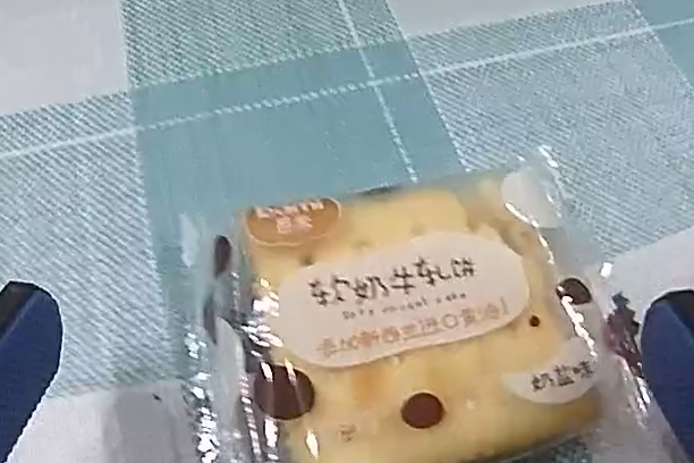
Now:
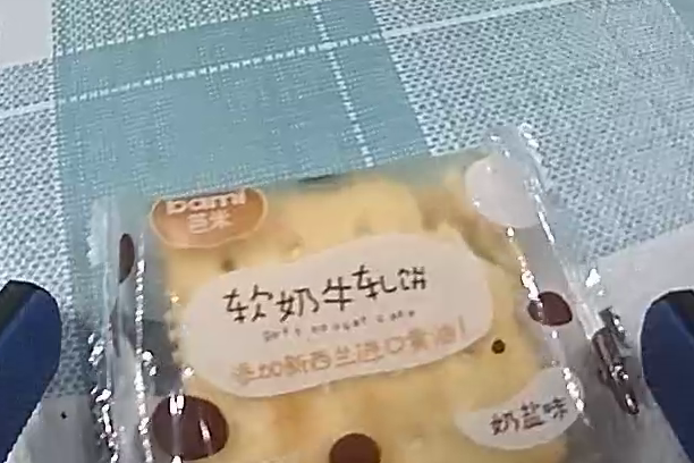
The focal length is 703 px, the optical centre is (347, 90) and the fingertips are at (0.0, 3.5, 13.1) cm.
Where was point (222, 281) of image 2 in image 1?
[306, 273]
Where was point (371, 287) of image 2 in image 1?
[429, 275]
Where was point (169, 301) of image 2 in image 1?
[263, 289]
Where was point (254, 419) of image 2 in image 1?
[336, 385]
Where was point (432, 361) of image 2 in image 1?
[481, 333]
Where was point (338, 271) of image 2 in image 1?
[402, 263]
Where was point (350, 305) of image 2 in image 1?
[413, 290]
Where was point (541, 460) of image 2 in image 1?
[573, 412]
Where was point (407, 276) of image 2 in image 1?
[458, 266]
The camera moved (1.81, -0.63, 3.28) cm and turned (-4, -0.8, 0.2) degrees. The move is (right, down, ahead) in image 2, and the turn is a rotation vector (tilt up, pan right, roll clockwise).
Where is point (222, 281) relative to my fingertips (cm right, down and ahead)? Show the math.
Match in image 1: (306, 273)
Lens distortion: small
Without the rotation = (306, 273) rotated by (4, 0.8, -0.2) degrees = (317, 221)
Shift in x = 317 − 222 = 95 px
Pixels from centre = 317 − 347 = -30 px
Depth = (focal length × move right − pixels from centre × move ahead) ÷ shift = (703 × 1.81 − (-30) × 3.28) ÷ 95 = (1272.43 − (-98.4)) ÷ 95 = 1370.83 ÷ 95 = 14.4 cm
Right of the camera ≈ -2.7 cm
Down from the camera ≈ 4.1 cm
From the fingertips = (right, down, depth) − fingertips = (-2.7, 4.1, 14.4) − (0.0, 3.5, 13.1) = (-2.7, 0.6, 1.3) cm
Between the fingers? maybe
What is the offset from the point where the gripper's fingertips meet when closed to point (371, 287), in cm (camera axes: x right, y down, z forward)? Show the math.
Match in image 1: (429, 275)
Lens distortion: small
Without the rotation = (429, 275) rotated by (4, 0.8, -0.2) degrees = (438, 223)
Shift in x = 438 − 371 = 67 px
Pixels from centre = 438 − 347 = 91 px
Depth = (focal length × move right − pixels from centre × move ahead) ÷ shift = (703 × 1.81 − 91 × 3.28) ÷ 67 = (1272.43 − 298.48) ÷ 67 = 973.95 ÷ 67 = 14.5 cm
Right of the camera = (x − centre x) × depth ÷ focal length = (371 − 347) × 14.5 ÷ 703 = 0.5 cm
Down from the camera = (y − centre y) × depth ÷ focal length = (287 − 90) × 14.5 ÷ 703 = 4.1 cm
From the fingertips = (right, down, depth) − fingertips = (0.5, 4.1, 14.5) − (0.0, 3.5, 13.1) = (0.5, 0.6, 1.4) cm
Between the fingers? maybe
